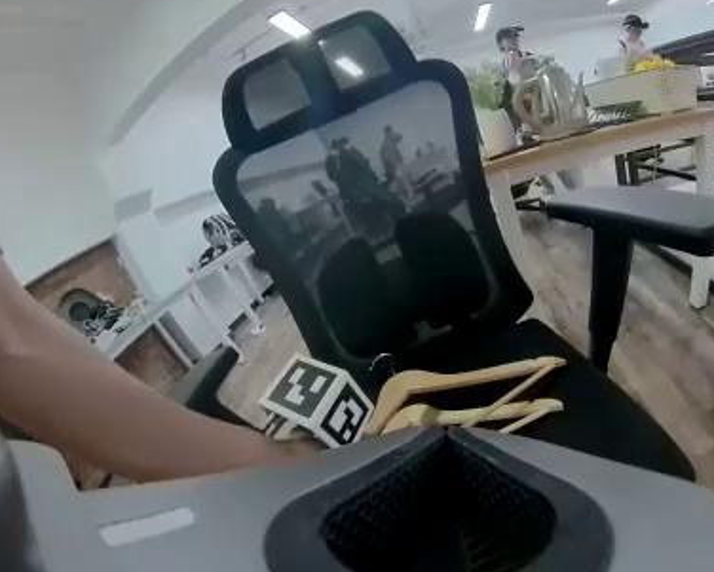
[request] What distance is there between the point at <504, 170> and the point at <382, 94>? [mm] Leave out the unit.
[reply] 356
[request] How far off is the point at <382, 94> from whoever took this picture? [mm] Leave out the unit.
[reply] 486
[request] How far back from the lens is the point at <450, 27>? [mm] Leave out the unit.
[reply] 4189
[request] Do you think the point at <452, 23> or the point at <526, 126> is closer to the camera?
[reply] point at <526, 126>
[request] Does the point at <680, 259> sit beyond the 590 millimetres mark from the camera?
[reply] yes
